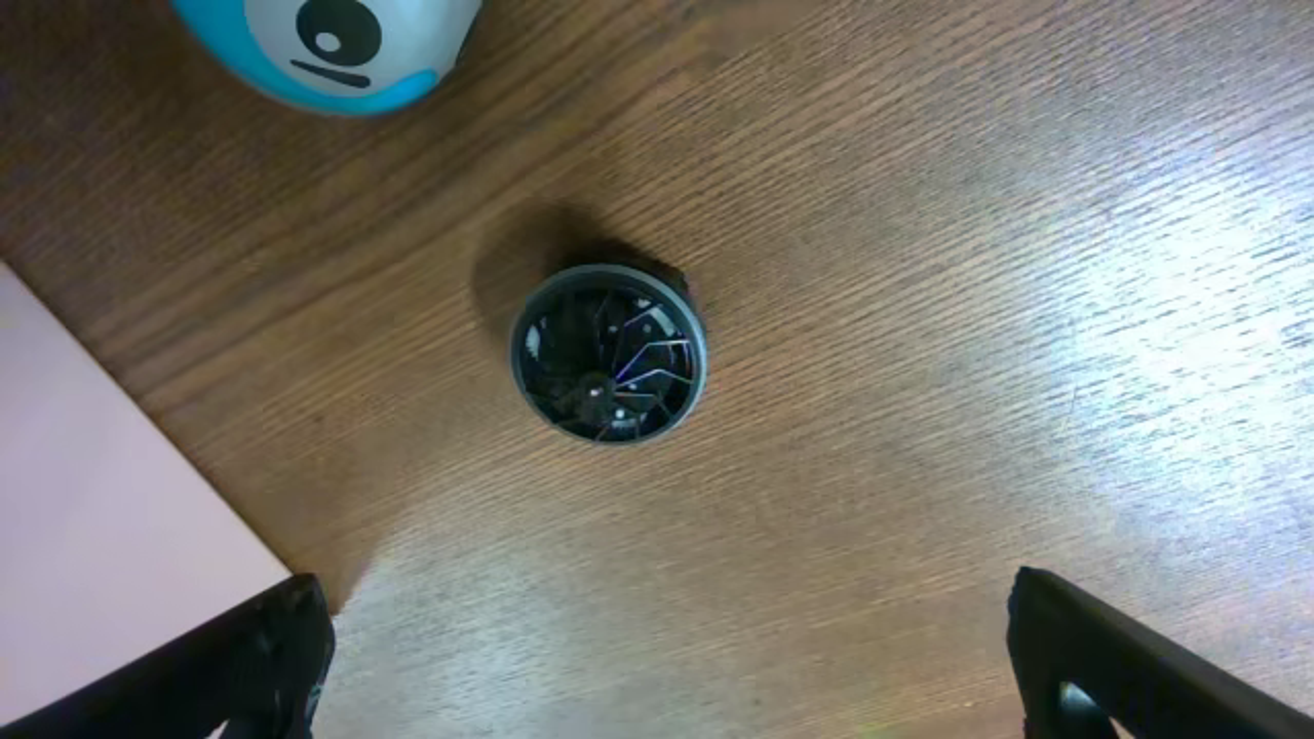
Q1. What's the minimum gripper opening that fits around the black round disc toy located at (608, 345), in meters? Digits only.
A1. 0.051

